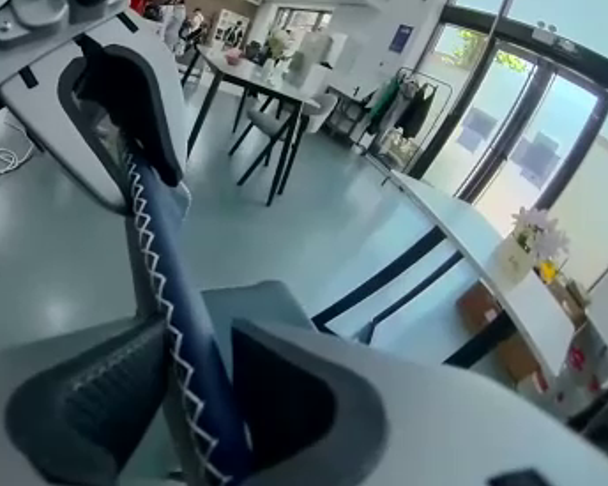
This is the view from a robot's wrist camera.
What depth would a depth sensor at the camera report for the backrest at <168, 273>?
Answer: around 0.3ft
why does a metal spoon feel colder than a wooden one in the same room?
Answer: Metal conducts heat away from your hand faster than wood does.
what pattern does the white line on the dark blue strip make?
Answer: a zigzag
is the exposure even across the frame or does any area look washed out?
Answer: It's uneven, with the glass doors on the right much brighter than the rest of the room.
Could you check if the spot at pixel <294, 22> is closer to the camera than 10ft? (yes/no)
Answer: no
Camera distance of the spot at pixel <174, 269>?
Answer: around 0.3ft
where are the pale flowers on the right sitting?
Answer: in a vase on the white table
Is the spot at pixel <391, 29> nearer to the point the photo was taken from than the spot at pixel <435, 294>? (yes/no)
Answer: no
